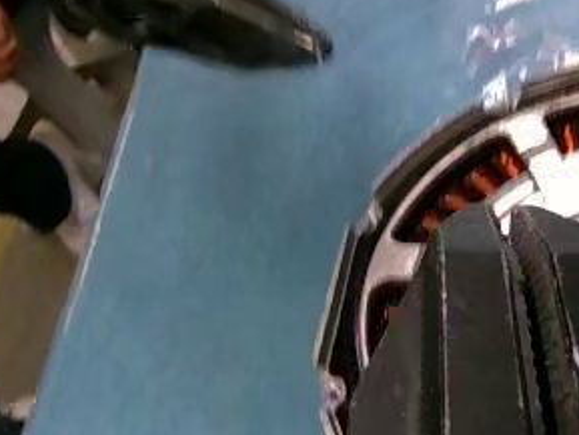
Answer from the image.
Question: The point at column 197, row 251 — depth in cm?
Answer: 23.6 centimetres

Question: Roughly how far is the point at column 123, row 149 from the point at column 539, row 217 in the actual scene in cm?
Answer: 21.2 centimetres

Question: Taking depth into account, what's the distance between the point at column 483, row 265 and the point at column 437, row 315 in cm?
Answer: 0.9 centimetres

Question: Let me know the depth of the point at column 437, row 315. (in cm)
Answer: 7.1 centimetres

Question: Tell me if the point at column 483, row 265 is beyond 10 centimetres from the camera.
Answer: no

Question: What's the depth of the point at column 123, row 149 in this frame in cm?
Answer: 28.1 centimetres

